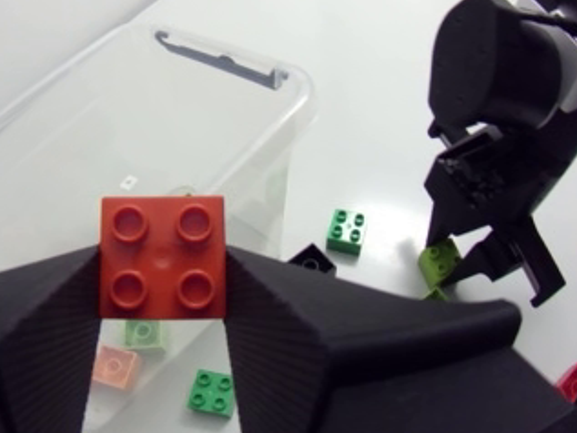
nearer to lens (the red four-stud brick at (164,250) / the spot at (408,128)): The red four-stud brick at (164,250)
the red four-stud brick at (164,250)–the spot at (172,55) distance: 24.7 cm
spatial distance the spot at (75,93) to the spot at (146,248): 24.6 cm
the spot at (455,255) / the spot at (186,104) distance: 26.6 cm
Euclidean distance the spot at (51,170) to the spot at (408,128): 36.5 cm
the spot at (75,93) depth (from camera): 28.0 cm
nearest pick (the spot at (146,248), the spot at (172,55)): The spot at (146,248)
the spot at (186,104) camera depth: 33.4 cm
